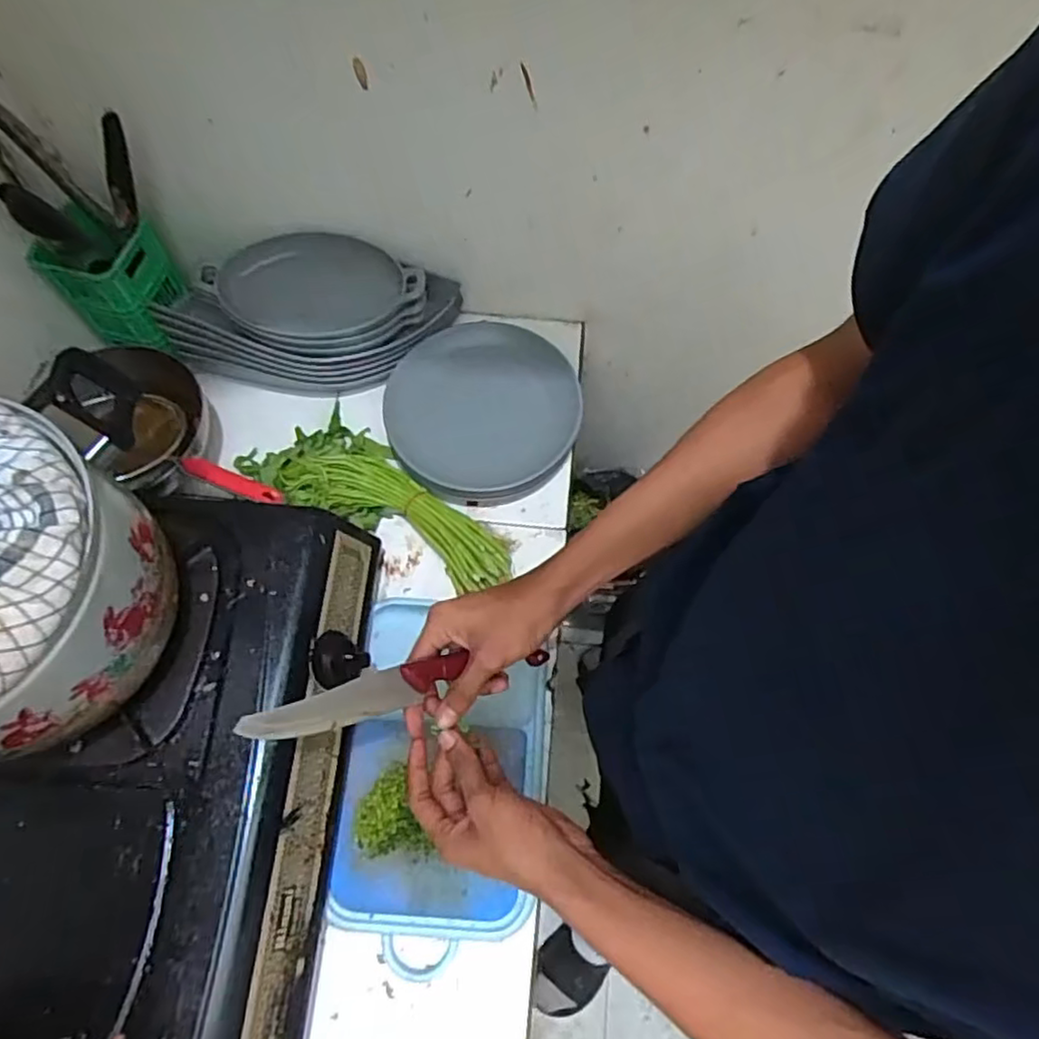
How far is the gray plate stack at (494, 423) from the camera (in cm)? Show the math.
Edge pixels: (381, 411), (583, 409)
Real span across the view ≈ 23.7 cm
Apparent span = √((583 − 381)² + (411 − 409)²) = 202 px
Focal length ≈ 660 px
Distance from the camera = focal length × real span / apparent span = 660 × 23.7 / 202 = 77.4 cm
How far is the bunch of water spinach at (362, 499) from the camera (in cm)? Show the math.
Edge pixels: (295, 436), (510, 578)
Real span across the view ≈ 28.7 cm
Apparent span = √((510 − 295)² + (578 − 436)²) = 258 px
Distance from the camera = focal length × real span / apparent span = 660 × 28.7 / 258 = 73.4 cm
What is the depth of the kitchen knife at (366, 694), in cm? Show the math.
Edge pixels: (233, 732), (467, 666)
Real span across the view ≈ 17.9 cm
Apparent span = √((467 − 233)² + (732 − 666)²) = 243 px
Distance from the camera = focal length × real span / apparent span = 660 × 17.9 / 243 = 48.6 cm
